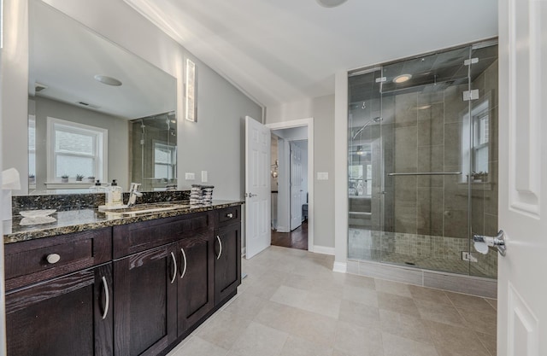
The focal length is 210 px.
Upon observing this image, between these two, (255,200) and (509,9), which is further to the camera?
(255,200)

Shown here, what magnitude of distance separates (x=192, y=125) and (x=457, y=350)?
285cm

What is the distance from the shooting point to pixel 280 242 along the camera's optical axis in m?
3.81

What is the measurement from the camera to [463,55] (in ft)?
7.56

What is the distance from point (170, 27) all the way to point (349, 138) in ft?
7.39

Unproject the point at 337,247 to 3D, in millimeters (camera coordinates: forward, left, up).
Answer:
(2646, -788, -856)

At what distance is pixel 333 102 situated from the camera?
128 inches

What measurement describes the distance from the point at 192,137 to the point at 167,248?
1.34 m

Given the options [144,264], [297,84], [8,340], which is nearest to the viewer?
[8,340]

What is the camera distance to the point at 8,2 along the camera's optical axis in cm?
115

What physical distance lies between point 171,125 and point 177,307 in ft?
5.16

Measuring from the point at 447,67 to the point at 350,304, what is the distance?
2809 millimetres

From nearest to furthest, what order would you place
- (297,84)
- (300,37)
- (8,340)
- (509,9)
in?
(509,9)
(8,340)
(300,37)
(297,84)

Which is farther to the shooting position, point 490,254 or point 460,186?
point 460,186

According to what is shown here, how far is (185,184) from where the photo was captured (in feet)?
7.30

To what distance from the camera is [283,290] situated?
7.02 feet

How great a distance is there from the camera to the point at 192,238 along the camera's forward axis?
4.98 feet

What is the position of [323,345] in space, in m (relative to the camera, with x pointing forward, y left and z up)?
(1.46, -0.34, -1.14)

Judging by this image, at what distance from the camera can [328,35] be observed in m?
2.01

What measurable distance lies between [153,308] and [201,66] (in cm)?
237

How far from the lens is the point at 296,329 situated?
5.27ft

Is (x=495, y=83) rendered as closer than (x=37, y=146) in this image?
No

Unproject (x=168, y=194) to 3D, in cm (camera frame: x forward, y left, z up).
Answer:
(202, 99, -15)
